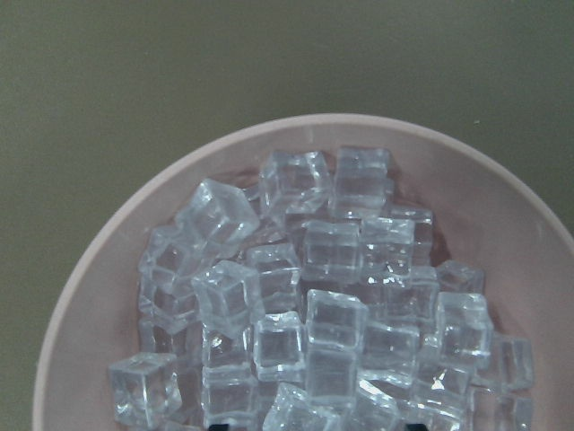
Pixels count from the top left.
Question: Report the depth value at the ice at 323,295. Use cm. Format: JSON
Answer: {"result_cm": 17.5}

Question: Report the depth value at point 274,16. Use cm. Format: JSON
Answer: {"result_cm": 24.6}

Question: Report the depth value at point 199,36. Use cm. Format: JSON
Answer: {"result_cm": 24.3}

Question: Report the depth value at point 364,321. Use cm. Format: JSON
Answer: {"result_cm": 17.7}

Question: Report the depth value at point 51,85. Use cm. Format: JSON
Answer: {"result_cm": 23.6}

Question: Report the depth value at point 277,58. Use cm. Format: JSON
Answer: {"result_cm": 24.5}

